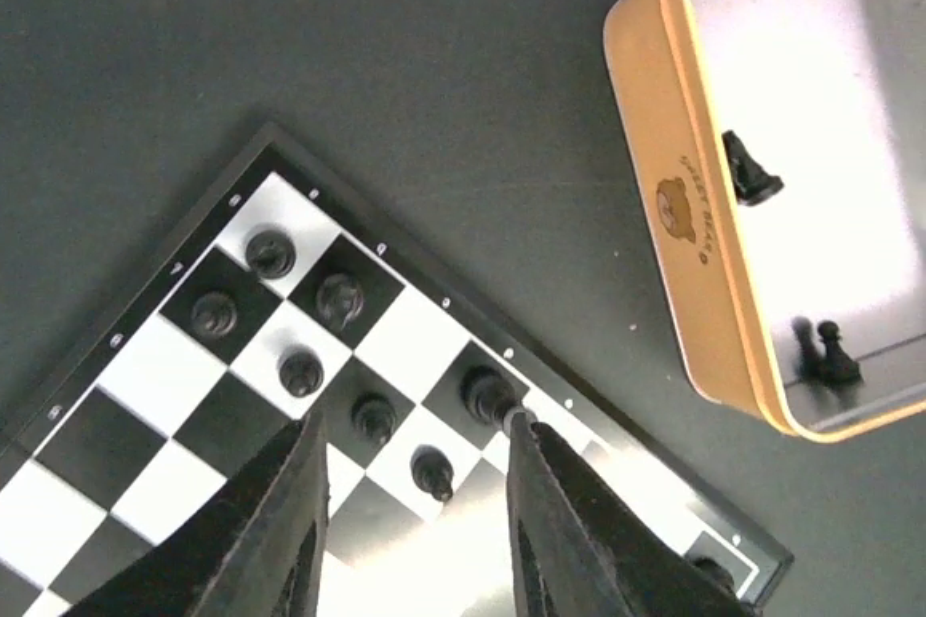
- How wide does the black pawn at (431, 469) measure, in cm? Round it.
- About 2cm
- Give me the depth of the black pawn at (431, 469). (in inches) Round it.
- About 9in
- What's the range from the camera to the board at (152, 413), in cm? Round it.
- About 22cm
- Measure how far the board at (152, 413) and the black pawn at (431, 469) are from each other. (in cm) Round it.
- About 10cm
